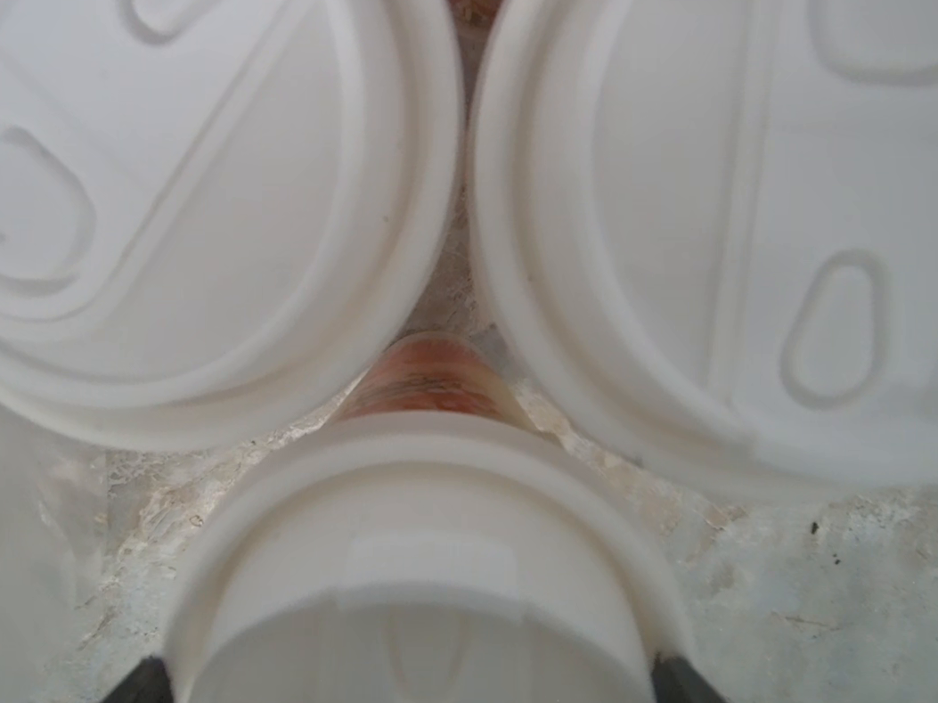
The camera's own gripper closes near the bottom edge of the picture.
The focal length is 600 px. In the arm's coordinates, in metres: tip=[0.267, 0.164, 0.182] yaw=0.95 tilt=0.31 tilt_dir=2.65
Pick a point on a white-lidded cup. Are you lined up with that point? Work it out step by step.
White-lidded cup: at (428, 600)
Going straight down, the gripper lands at: (427, 692)
Offset right in the picture: about 0.001 m
Offset up in the picture: about 0.026 m
Picture right, in the arm's axes = (cos(yaw), sin(yaw)) = (cos(0.95), sin(0.95)) = (0.582, 0.813)
Picture up, in the arm's axes = (-sin(yaw), cos(yaw)) = (-0.813, 0.582)
Move = offset right * picture right + offset up * picture up = 0.001 * (0.582, 0.813) + 0.026 * (-0.813, 0.582) = (-0.021, 0.016) m
Goal = tip + move = (0.267, 0.164) + (-0.021, 0.016) = (0.246, 0.180) m
Length of the move = sqrt((-0.021)^2 + 0.016^2) = 0.026 m
Lined up (within 0.02 m)? 0.026 >= 0.02, so no
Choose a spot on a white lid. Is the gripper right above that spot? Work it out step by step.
White lid: at (132, 77)
Going straight down, the gripper lands at: (427, 692)
Offset right in the picture: about -0.036 m
Offset up in the picture: about 0.084 m
Picture right, in the arm's axes = (cos(yaw), sin(yaw)) = (cos(0.95), sin(0.95)) = (0.582, 0.813)
Picture up, in the arm's axes = (-sin(yaw), cos(yaw)) = (-0.813, 0.582)
Move = offset right * picture right + offset up * picture up = -0.036 * (0.582, 0.813) + 0.084 * (-0.813, 0.582) = (-0.089, 0.020) m
Goal = tip + move = (0.267, 0.164) + (-0.089, 0.020) = (0.178, 0.184) m
Length of the move = sqrt((-0.089)^2 + 0.020^2) = 0.091 m
Lined up (within 0.02 m)? 0.091 >= 0.02, so no
